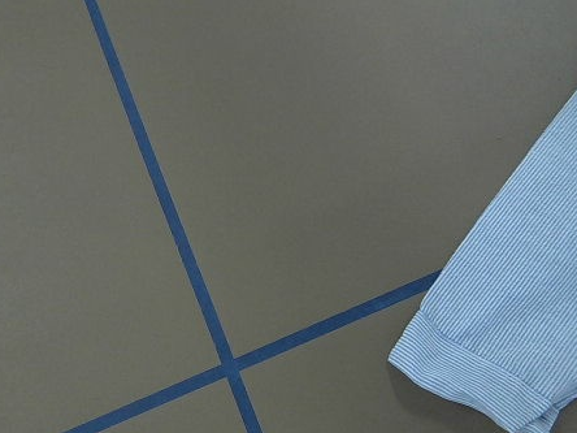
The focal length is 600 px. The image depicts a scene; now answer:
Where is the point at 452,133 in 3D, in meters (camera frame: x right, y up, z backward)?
(0.129, 0.065, -0.481)

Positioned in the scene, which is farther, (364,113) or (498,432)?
(364,113)

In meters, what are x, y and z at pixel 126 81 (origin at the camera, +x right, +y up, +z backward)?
(-0.139, 0.116, -0.525)

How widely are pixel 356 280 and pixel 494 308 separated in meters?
0.099

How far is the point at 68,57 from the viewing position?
538 millimetres

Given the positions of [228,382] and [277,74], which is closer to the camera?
[228,382]

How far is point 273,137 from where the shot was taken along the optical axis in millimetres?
495

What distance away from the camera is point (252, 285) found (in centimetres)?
45.9

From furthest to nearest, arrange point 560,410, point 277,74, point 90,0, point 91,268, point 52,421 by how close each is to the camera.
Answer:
point 90,0 > point 277,74 > point 91,268 > point 52,421 > point 560,410

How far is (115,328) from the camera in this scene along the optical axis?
0.459 meters

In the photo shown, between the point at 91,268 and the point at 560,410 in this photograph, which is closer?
the point at 560,410

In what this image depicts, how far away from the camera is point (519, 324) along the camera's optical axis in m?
0.432

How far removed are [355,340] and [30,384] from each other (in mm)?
250

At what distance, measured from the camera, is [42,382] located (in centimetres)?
45.2

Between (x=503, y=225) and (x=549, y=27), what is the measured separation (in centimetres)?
17.3

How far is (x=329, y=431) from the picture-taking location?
422 millimetres

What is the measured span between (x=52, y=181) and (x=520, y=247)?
14.73 inches

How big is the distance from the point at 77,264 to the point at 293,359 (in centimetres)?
18.8

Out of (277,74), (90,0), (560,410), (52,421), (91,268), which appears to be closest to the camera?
(560,410)

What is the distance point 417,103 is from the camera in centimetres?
49.1

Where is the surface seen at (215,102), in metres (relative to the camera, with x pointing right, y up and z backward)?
(-0.061, 0.095, -0.510)

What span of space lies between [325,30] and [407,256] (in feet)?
0.676

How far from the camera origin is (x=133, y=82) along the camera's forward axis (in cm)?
52.3
